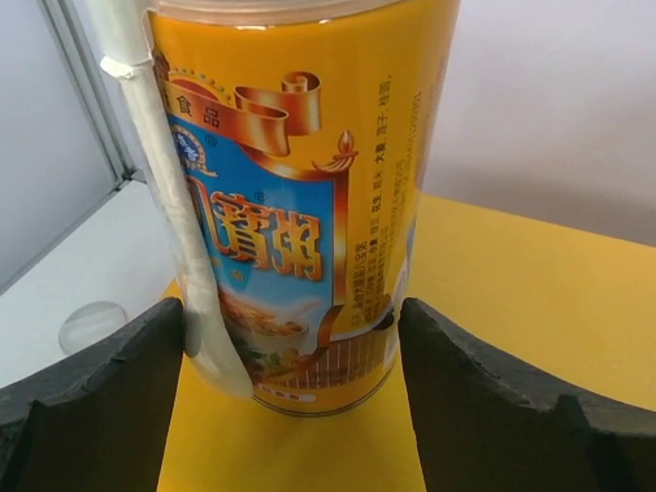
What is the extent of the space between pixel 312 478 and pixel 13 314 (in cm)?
61.6

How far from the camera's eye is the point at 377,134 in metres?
0.09

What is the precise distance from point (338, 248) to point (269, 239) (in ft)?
0.05

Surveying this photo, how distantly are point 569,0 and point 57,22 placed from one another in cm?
60.6

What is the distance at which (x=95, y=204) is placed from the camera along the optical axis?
32.46 inches

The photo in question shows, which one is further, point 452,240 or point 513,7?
point 513,7

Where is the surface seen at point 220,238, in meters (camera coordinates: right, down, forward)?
(-0.022, -0.002, 0.104)

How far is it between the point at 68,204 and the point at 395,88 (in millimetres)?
812

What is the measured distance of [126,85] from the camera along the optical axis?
8.0cm

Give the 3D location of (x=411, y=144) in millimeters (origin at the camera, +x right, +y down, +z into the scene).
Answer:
(15, -19, 95)

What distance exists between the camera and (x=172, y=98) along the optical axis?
0.271ft

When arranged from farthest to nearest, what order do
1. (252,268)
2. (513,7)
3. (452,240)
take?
1. (513,7)
2. (452,240)
3. (252,268)

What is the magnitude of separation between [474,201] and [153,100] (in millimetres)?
520

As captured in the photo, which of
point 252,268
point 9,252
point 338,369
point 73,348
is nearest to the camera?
point 252,268

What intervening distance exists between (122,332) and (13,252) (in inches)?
28.83

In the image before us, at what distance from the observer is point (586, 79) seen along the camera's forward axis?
16.84 inches

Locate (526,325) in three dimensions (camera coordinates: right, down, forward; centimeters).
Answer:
(7.4, 3.0, 19.4)

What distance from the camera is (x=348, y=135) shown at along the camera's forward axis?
85 millimetres

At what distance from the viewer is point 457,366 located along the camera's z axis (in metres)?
0.10

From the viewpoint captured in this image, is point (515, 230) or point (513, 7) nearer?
point (515, 230)

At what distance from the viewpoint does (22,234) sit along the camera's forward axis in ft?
2.36

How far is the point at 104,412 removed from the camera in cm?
8.2

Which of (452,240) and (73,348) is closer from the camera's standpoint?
(452,240)
